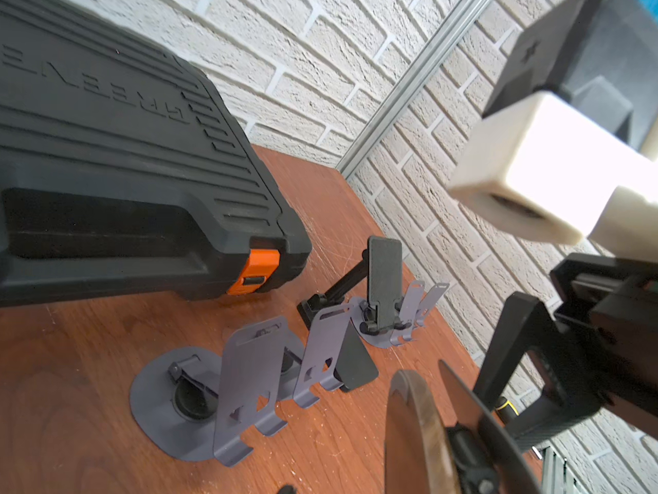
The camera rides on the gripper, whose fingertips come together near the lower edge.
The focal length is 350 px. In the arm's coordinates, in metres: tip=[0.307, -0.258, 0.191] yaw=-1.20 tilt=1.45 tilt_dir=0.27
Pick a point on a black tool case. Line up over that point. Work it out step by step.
Black tool case: at (83, 178)
Spot straight below the gripper: (379, 493)
Error right in the picture ≈ -0.162 m
Error up in the picture ≈ 0.172 m
Picture right, in the arm's axes = (cos(yaw), sin(yaw)) = (cos(-1.20), sin(-1.20)) = (0.362, -0.932)
Picture up, in the arm's axes = (-sin(yaw), cos(yaw)) = (0.932, 0.362)
Move = error right × picture right + error up × picture up = -0.162 × (0.362, -0.932) + 0.172 × (0.932, 0.362) = (0.102, 0.213) m
New position = tip + move = (0.307, -0.258) + (0.102, 0.213) = (0.409, -0.045) m
Distance to move = √(0.102² + 0.213²) = 0.236 m
Already lined up (within 0.02 m)? 0.236 ≥ 0.02, so no
